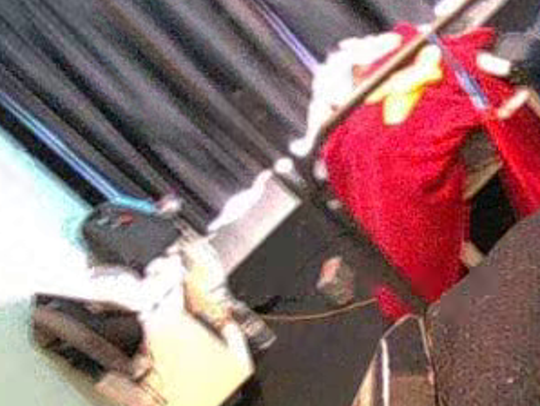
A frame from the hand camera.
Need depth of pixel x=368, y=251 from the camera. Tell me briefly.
Looks like 0.878 metres.
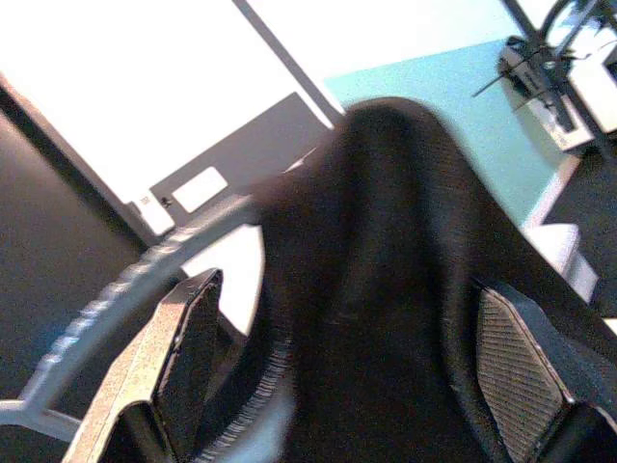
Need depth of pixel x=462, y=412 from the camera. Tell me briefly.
Looks like 0.101 metres.
